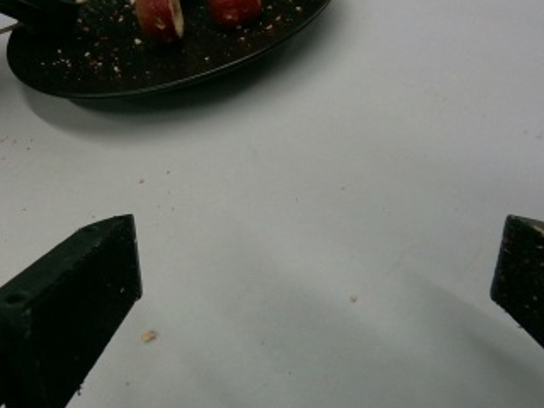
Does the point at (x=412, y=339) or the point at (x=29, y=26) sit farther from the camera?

the point at (x=29, y=26)

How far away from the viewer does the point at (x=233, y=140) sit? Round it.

approx. 18 cm

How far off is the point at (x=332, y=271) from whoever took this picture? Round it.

approx. 13 cm

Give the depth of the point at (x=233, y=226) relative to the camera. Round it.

approx. 14 cm

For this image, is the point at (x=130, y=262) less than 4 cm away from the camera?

no

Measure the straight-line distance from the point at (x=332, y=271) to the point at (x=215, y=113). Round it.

approx. 11 cm

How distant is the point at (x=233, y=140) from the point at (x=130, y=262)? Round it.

approx. 10 cm

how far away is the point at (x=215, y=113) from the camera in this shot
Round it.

approx. 19 cm

